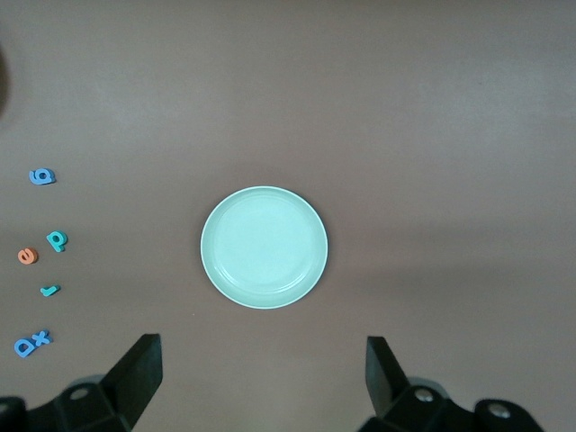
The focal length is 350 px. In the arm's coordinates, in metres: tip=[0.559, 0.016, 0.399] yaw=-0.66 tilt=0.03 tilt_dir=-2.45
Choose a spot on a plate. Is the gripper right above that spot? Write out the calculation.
Plate: at (265, 240)
Where the gripper would land: (282, 217)
Offset right in the image ≈ -0.030 m
Offset up in the image ≈ -0.037 m
Image right, in the arm's axes = (cos(yaw), sin(yaw)) = (cos(-0.66), sin(-0.66)) = (0.790, -0.613)
Image up, in the arm's axes = (-sin(yaw), cos(yaw)) = (0.613, 0.790)
Move = offset right * image right + offset up * image up = -0.030 * (0.790, -0.613) + (-0.037) * (0.613, 0.790) = (-0.046, -0.011) m
Target = tip + move = (0.559, 0.016) + (-0.046, -0.011) = (0.513, 0.005) m
Length of the move = sqrt((-0.046)^2 + (-0.011)^2) = 0.047 m
Lined up (within 0.02 m)? 0.047 >= 0.02, so no
